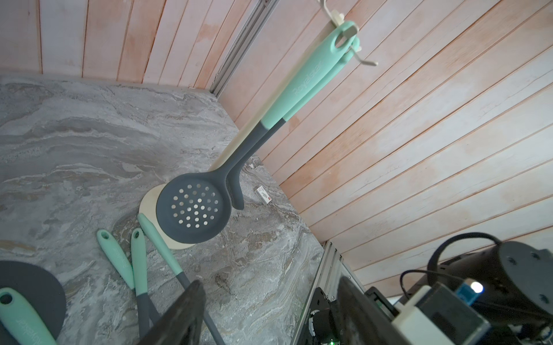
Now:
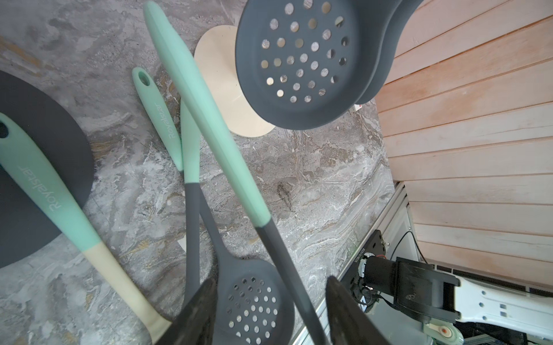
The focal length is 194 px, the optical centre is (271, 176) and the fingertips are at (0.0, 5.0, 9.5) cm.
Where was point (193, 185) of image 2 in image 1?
[143, 296]
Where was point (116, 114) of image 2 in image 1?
[84, 264]
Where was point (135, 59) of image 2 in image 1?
[98, 225]
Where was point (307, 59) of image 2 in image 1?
[198, 206]
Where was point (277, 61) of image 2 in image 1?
[182, 212]
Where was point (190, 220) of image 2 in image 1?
[142, 327]
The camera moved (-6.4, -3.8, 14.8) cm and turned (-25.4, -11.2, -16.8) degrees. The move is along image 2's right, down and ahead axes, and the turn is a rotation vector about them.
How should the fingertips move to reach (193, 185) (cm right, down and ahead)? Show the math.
In image 1: (143, 296)
Lens distortion: small, but non-square pixels can throw off triangulation
Depth by eye ≈ 21.2 cm
Right of the camera = (x - centre x) × depth / focal length = (193 - 271) × 21.2 / 194 = -8.5 cm
Down from the camera = (y - centre y) × depth / focal length = (185 - 176) × 21.2 / 194 = 1.0 cm
Offset = (right, down, depth) - fingertips = (-8.5, 1.0, 21.2) - (0.0, 5.0, 9.5) = (-8.5, -4.0, 11.7) cm
Would the fingertips close on that exact spot? no
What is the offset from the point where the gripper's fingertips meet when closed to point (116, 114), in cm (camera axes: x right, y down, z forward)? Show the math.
In image 1: (84, 264)
Lens distortion: small
Without the rotation = (84, 264) rotated by (25.4, 11.2, 16.8) degrees = (148, 126)
Parallax in x = 148 - 116 = 32 px
Pixels from centre = 148 - 271 = -123 px
Depth = (focal length × move right - pixels from centre × move ahead) / parallax = (194 × (-6.4) - (-123) × 14.8) / 32 = (-1241.6 - (-1820.4)) / 32 = 578.8 / 32 = 18.1 cm
Right of the camera ≈ -14.5 cm
Down from the camera ≈ -5.4 cm
Offset = (right, down, depth) - fingertips = (-14.5, -5.4, 18.1) - (0.0, 5.0, 9.5) = (-14.5, -10.4, 8.6) cm
Would the fingertips close on that exact spot? no
